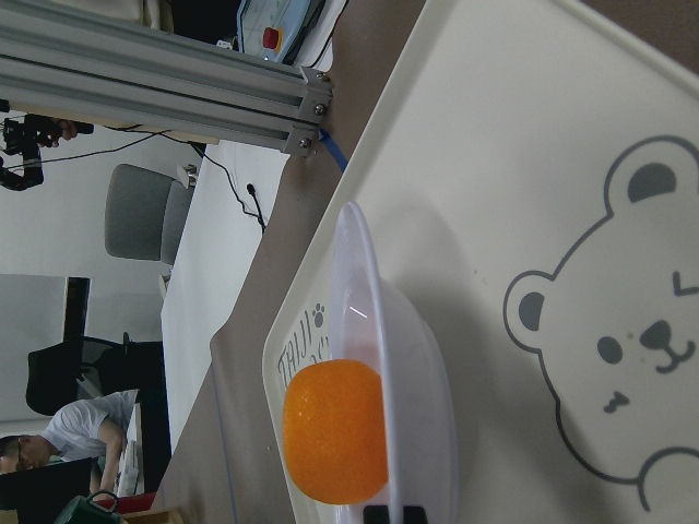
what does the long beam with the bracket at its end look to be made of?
Aluminum
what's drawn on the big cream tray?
A winking cartoon bear
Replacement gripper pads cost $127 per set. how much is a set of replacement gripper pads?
A set costs $127.
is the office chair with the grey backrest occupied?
No, nobody is sitting in it.
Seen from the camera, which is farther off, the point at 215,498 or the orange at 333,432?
The point at 215,498.
